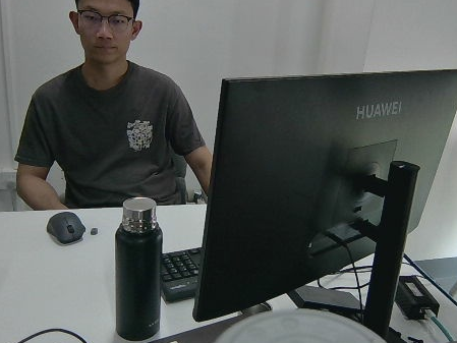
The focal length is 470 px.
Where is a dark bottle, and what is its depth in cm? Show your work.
Location: (139, 233)
Opposite edges: (115, 269), (159, 269)
Span in pixels = 159 - 115 = 44 px
True span: about 6.5 cm
Distance = focal length * true span / span in pixels = 470 * 6.5 / 44 = 69.4 cm
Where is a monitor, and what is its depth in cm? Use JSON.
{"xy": [300, 139], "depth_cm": 57.3}
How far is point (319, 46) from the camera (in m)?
2.120
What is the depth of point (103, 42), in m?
1.317
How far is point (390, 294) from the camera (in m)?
0.684
